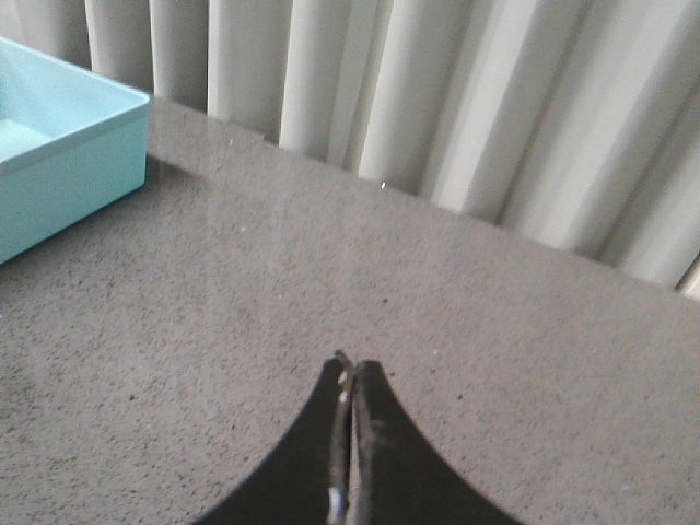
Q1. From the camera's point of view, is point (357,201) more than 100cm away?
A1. No.

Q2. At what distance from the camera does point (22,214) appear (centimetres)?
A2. 46.6cm.

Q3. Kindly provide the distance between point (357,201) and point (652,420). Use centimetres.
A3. 38.8cm.

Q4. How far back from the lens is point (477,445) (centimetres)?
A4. 42.1cm.

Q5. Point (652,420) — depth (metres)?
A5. 0.472m.

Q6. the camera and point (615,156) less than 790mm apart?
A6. Yes.

